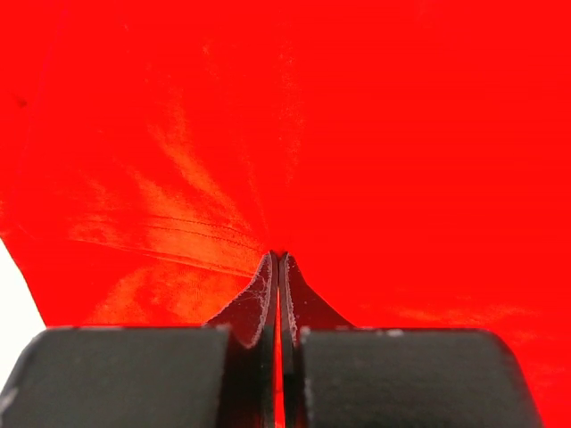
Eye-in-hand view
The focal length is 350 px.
Q: How much farther from the camera is the point at (53, 238) than the point at (233, 80)? (Unit: centimetres) Return JSON.
A: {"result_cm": 5.9}
Q: Let me check the distance from the point at (168, 57) to the point at (524, 315). (Unit: centimetres) Return JSON.
A: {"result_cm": 19.9}
Q: Does the point at (361, 63) lie beyond 25 cm of the camera? Return JSON.
A: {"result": false}
Q: So how far away from us is the point at (67, 13) in this picture? (Unit: centimetres) Return JSON.
A: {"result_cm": 17.1}
